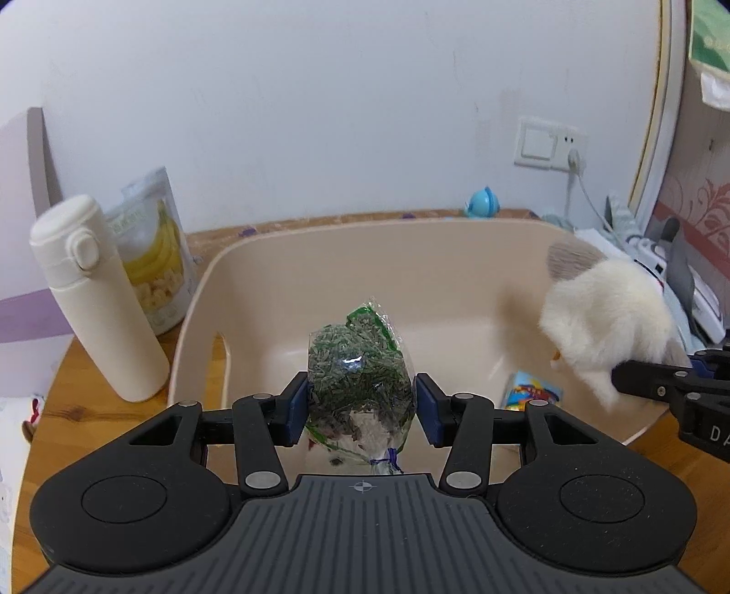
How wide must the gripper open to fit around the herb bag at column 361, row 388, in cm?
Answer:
~4.1cm.
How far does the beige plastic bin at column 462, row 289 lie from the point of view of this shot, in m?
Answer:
~0.303m.
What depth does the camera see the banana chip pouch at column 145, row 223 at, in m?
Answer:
~0.281m.
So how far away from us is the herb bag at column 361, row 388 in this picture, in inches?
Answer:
~5.1in.
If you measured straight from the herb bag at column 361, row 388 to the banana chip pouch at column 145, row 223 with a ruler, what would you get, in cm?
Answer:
~28.4cm.
